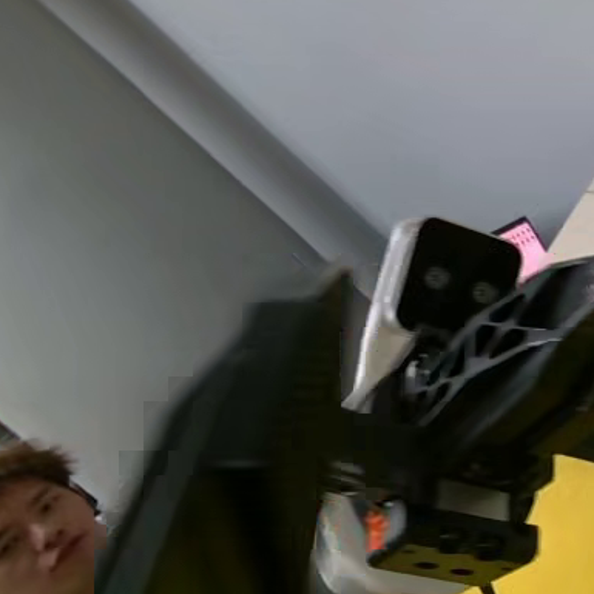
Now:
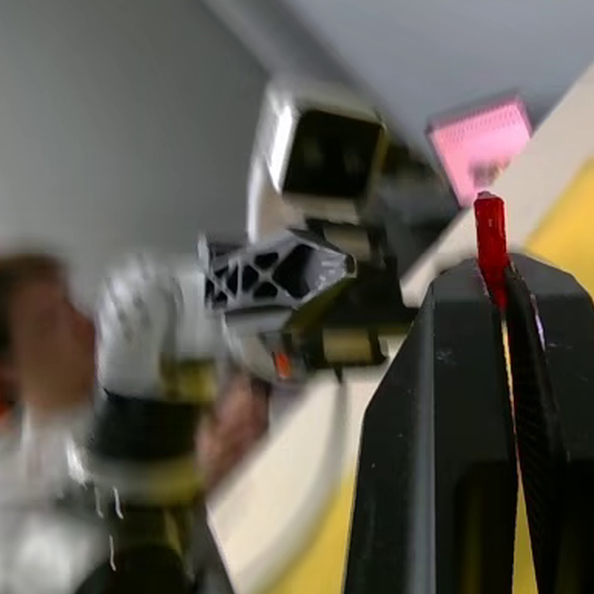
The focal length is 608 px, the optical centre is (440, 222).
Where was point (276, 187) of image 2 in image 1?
moved
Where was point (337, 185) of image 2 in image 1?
moved
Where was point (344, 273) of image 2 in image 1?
moved
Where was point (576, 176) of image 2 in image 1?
out of view
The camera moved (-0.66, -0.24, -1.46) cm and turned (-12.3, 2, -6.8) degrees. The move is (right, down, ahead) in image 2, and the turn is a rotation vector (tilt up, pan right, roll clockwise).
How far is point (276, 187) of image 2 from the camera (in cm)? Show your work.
Same point in image 1: it moved, so can't triangulate
Depth ≈ 23.4 cm
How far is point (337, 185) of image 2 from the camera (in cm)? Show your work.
Same point in image 1: it moved, so can't triangulate
Depth ≈ 24.3 cm
